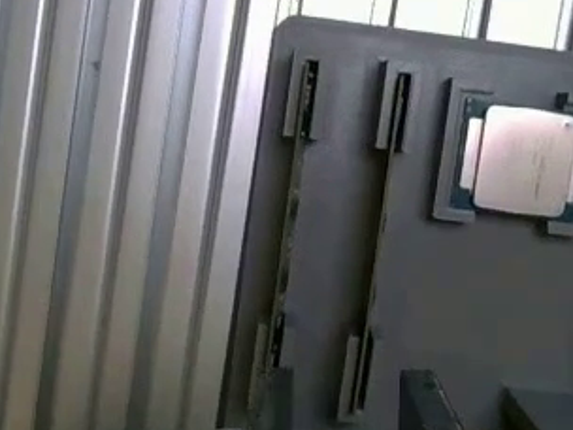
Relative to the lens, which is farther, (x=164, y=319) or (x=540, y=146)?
(x=164, y=319)

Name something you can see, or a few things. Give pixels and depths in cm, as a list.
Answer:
- grey holder (492, 319): 31.8 cm
- processor chip (524, 159): 29.6 cm
- slatted table (23, 187): 32.1 cm
- ram (281, 263): 30.3 cm

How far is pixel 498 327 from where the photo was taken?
1.045 ft

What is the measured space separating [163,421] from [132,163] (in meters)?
0.114

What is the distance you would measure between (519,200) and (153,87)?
15.9 cm

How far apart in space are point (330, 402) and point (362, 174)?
0.323ft

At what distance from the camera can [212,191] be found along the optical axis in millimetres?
321

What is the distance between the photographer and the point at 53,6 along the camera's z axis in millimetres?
313

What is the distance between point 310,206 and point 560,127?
106 millimetres

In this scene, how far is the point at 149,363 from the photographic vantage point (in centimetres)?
32.8

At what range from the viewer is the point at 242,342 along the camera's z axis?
12.81 inches

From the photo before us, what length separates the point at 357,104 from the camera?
30.7 cm

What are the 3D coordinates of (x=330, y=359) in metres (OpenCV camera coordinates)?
(0.019, 0.061, 0.319)

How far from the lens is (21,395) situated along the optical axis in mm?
328

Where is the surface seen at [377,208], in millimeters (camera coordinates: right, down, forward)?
(38, -3, 312)

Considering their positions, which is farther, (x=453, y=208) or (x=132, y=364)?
(x=132, y=364)

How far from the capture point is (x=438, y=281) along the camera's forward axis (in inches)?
12.43
